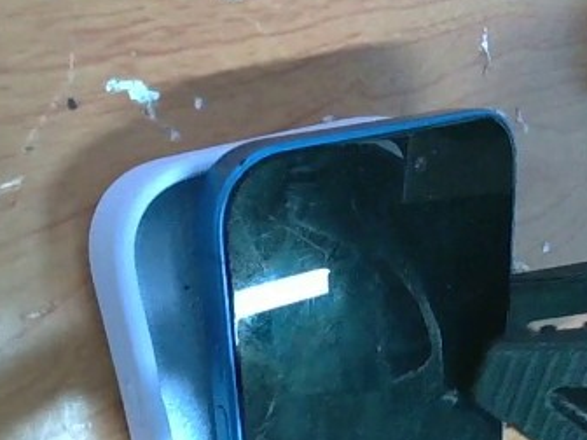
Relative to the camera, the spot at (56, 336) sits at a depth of 10.5 cm.
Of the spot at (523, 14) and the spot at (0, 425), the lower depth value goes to the spot at (0, 425).
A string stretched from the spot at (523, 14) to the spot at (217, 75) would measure 10.2 cm.
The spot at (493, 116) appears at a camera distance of 13.5 cm.
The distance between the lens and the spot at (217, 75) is 12.1 cm.
